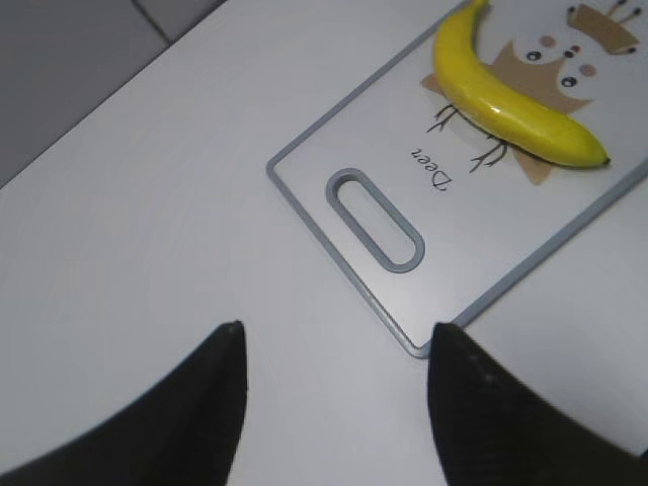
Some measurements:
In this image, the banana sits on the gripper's right.
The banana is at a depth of 0.387m.
